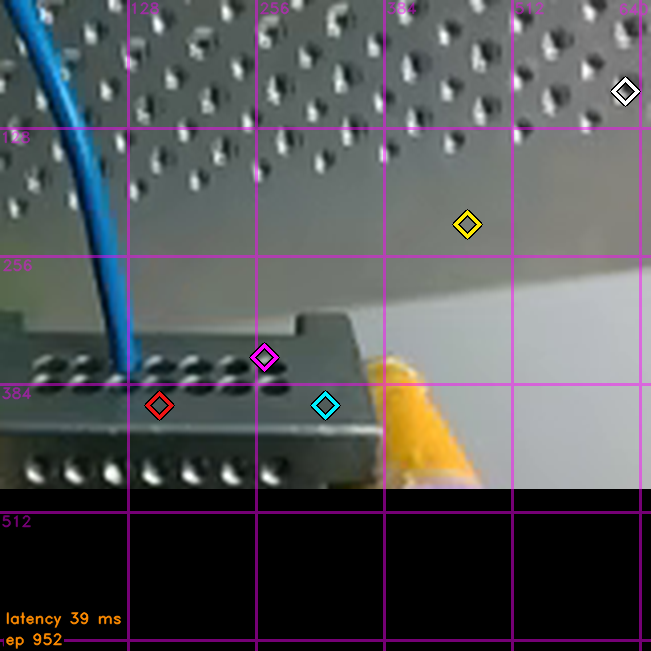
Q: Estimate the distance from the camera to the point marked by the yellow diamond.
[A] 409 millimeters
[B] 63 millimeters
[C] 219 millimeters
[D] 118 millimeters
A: [A] 409 millimeters
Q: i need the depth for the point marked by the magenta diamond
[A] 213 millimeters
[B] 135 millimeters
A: [B] 135 millimeters
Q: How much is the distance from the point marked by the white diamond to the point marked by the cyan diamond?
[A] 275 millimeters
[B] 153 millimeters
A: [A] 275 millimeters
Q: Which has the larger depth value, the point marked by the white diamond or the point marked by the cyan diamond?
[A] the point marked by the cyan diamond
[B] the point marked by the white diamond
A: [B] the point marked by the white diamond
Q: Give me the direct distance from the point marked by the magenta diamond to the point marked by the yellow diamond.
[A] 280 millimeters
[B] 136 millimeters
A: [A] 280 millimeters
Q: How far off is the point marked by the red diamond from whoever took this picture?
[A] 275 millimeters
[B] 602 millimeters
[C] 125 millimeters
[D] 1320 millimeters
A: [C] 125 millimeters
